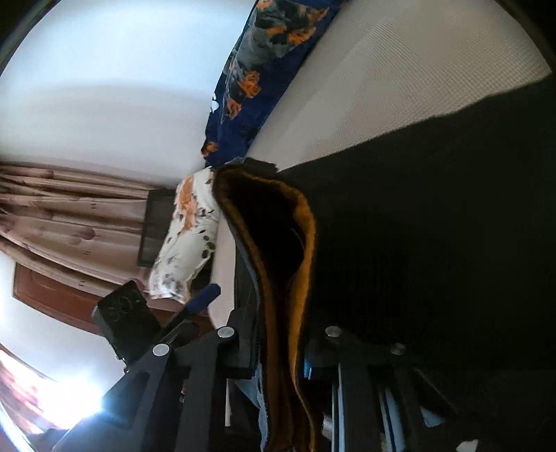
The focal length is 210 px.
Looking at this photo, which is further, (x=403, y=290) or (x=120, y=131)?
(x=120, y=131)

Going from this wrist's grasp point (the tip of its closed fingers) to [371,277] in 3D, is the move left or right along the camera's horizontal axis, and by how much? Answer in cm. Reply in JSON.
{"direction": "right", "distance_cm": 6.1}

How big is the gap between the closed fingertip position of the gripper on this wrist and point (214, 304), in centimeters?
54.5

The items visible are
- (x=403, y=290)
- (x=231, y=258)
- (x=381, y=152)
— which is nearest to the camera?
(x=403, y=290)

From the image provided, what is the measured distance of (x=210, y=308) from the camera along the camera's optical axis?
0.671 meters

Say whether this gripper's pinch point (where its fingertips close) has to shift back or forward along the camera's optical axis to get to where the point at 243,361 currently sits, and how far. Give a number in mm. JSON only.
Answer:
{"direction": "back", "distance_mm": 60}

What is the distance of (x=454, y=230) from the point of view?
82 mm

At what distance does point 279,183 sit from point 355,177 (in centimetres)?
7.9

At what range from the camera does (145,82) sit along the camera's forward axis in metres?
0.502

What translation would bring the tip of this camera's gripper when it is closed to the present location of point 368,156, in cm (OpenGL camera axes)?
(7.1, 9.9, -2.0)

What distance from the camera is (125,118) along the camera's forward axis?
25.17 inches

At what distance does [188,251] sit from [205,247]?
6.7 centimetres

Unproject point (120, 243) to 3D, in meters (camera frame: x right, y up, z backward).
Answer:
(-0.933, -0.042, -1.037)

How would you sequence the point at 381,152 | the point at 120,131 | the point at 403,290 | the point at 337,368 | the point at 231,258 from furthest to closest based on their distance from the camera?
the point at 120,131 > the point at 231,258 > the point at 381,152 > the point at 403,290 > the point at 337,368

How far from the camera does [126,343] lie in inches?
7.10

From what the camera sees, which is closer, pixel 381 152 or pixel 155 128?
pixel 381 152

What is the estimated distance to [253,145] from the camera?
56.6 centimetres

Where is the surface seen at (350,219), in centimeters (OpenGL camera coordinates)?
(5.6, 1.3, -15.5)

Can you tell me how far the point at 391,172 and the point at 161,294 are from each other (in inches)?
32.52

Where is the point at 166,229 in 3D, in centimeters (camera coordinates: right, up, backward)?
(-62.5, 3.9, -110.9)

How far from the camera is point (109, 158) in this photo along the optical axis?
86.5 centimetres

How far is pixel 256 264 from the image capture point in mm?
101

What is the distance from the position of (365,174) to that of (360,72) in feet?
0.455

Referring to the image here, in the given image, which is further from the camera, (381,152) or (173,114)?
(173,114)

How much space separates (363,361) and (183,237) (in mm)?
849

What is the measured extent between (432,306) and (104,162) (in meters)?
1.420

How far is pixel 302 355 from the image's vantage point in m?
0.075
